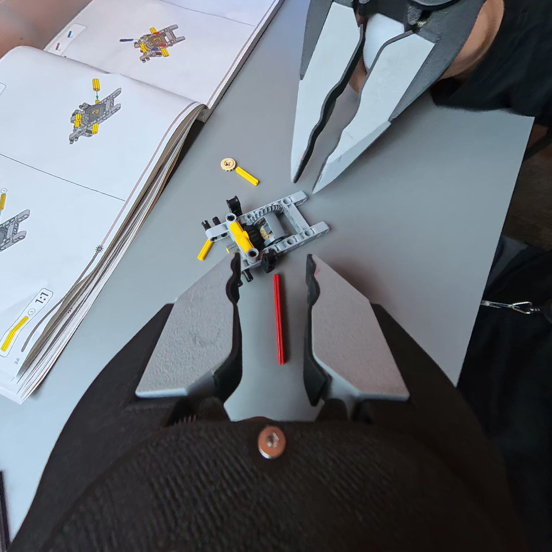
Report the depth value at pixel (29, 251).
0.18 m
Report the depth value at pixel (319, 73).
0.15 m
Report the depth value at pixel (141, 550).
0.04 m
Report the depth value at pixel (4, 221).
0.18 m
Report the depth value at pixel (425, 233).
0.19 m
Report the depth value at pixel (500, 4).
0.17 m
